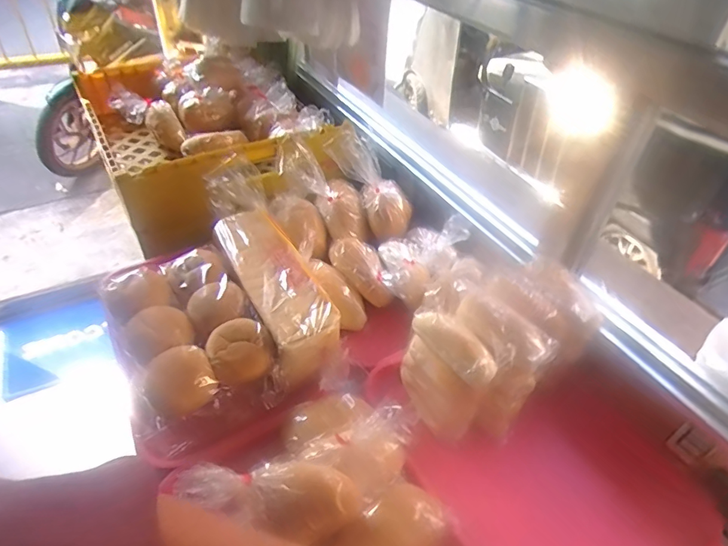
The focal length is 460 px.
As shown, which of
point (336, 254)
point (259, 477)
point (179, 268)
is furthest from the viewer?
point (336, 254)

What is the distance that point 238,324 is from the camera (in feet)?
2.062

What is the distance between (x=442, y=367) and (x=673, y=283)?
1452 mm

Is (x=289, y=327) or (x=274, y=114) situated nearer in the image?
(x=289, y=327)

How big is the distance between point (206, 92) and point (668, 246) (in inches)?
60.87

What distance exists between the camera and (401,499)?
51.5cm

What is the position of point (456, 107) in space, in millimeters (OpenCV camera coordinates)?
(478, -856, 2396)

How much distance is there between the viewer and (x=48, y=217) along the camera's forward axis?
2085 millimetres

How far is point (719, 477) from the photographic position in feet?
1.801

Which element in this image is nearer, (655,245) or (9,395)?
(9,395)

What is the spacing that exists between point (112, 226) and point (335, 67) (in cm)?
139.7

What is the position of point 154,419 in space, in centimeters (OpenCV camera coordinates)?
(-26.4, 18.4, 58.3)

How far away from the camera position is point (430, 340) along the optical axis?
1.977 ft

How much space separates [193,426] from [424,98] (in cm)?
244.7

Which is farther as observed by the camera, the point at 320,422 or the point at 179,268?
the point at 179,268

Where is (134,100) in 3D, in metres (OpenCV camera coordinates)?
(-0.499, -0.374, 1.004)

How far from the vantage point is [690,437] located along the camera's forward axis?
1.877 feet

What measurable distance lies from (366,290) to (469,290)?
0.184 m

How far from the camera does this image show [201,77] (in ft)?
3.571

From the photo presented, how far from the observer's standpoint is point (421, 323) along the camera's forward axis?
0.615 m

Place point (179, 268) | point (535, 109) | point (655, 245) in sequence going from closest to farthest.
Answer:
1. point (179, 268)
2. point (655, 245)
3. point (535, 109)

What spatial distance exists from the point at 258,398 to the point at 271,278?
0.604 feet

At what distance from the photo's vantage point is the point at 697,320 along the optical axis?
0.734 metres
